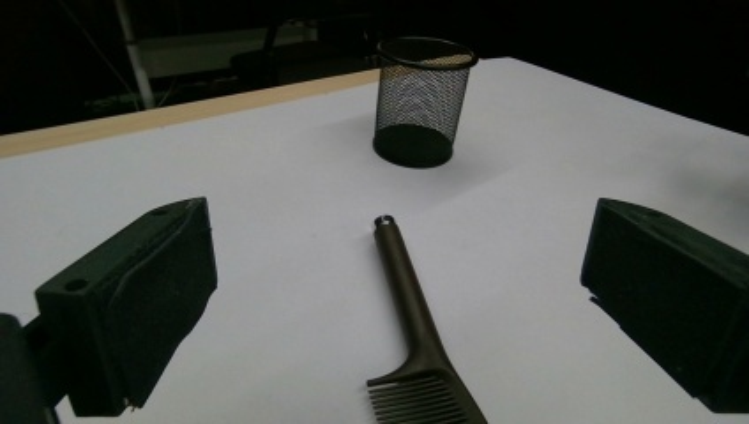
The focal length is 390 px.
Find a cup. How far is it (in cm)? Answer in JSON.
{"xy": [428, 122], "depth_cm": 34.2}
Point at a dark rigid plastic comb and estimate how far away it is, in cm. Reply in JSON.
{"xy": [417, 394], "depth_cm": 18.6}
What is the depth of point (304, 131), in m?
0.41
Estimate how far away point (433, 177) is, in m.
0.36
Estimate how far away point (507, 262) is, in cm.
27.8
